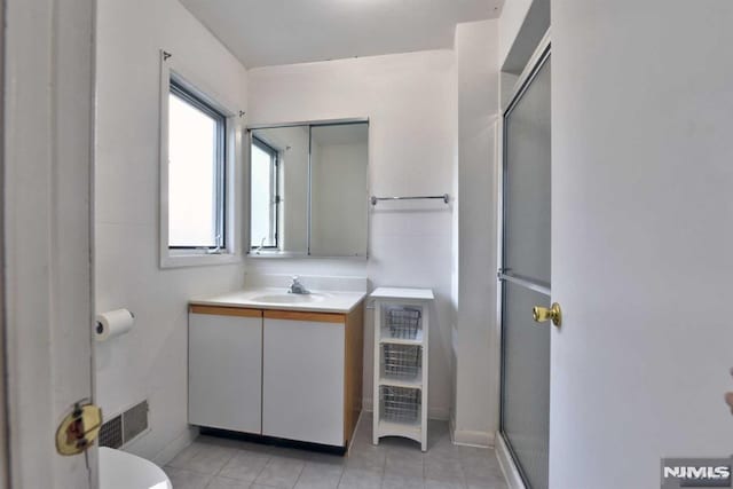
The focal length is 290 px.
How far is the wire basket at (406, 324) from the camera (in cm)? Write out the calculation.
Edges: (386, 322), (420, 322)
Actual size: about 22.3 cm
Size in the image = 420 - 386 = 34 px
Distance from the camera = focal length * actual size / size in the image = 290 * 22.3 / 34 = 190.2 cm
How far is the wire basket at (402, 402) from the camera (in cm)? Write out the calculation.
Edges: (379, 404), (421, 404)
Actual size: about 26.6 cm
Size in the image = 421 - 379 = 42 px
Distance from the camera = focal length * actual size / size in the image = 290 * 26.6 / 42 = 183.7 cm
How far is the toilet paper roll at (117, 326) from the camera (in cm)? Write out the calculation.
Edges: (95, 329), (134, 318)
Actual size: about 16.6 cm
Size in the image = sqrt((134 - 95)^2 + (329 - 318)^2) = 41 px
Distance from the camera = focal length * actual size / size in the image = 290 * 16.6 / 41 = 117.4 cm
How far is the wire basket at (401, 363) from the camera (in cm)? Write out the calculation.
Edges: (380, 361), (422, 361)
Actual size: about 26.7 cm
Size in the image = 422 - 380 = 42 px
Distance from the camera = focal length * actual size / size in the image = 290 * 26.7 / 42 = 184.4 cm
